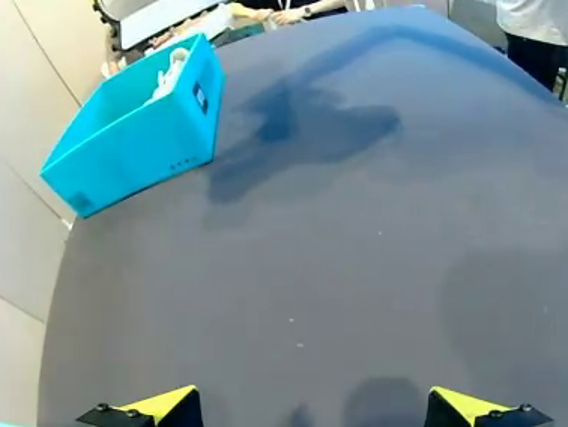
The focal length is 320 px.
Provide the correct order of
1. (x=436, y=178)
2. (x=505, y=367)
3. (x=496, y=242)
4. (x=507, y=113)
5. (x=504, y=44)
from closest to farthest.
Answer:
(x=505, y=367)
(x=496, y=242)
(x=436, y=178)
(x=507, y=113)
(x=504, y=44)

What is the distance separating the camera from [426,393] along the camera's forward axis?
0.214 meters

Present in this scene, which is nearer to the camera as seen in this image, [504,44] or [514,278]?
[514,278]

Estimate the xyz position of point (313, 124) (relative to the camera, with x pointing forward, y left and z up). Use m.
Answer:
(0.493, -0.044, 0.144)

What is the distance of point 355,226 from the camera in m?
0.345

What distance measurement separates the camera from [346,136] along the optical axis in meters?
0.451

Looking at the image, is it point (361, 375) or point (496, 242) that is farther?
point (496, 242)

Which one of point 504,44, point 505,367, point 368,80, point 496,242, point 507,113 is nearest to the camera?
point 505,367

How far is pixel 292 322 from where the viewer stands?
11.56 inches

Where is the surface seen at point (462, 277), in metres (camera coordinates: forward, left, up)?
(0.270, -0.172, -0.057)

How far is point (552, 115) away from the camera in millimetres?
383

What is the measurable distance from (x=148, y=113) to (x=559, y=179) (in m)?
0.572

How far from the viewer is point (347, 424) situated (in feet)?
0.713

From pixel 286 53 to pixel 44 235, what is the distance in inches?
68.36

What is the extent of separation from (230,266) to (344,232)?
13.5cm

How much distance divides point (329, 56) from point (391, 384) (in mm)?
668

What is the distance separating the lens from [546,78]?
32.53 inches

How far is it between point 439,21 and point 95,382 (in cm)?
111.2

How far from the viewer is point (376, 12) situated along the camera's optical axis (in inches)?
33.84

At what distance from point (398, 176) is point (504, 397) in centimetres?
27.6

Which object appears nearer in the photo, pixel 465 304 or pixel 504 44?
pixel 465 304

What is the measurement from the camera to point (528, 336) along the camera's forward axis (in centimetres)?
21.1

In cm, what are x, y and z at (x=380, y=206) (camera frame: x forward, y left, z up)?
(35.2, -11.0, 1.0)
